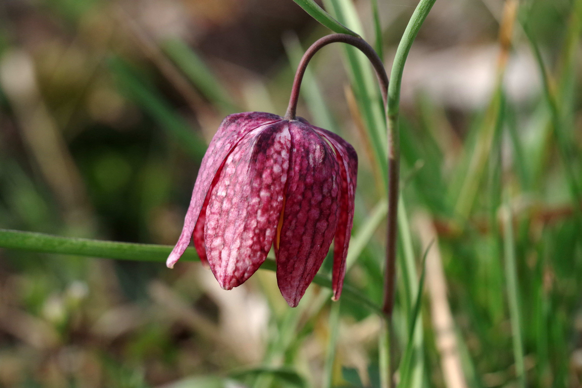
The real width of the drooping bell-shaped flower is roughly 3.8 centimeters.
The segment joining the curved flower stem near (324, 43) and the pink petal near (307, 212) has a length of 3.4 centimeters.
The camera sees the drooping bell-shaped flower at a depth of 15.6 centimeters.
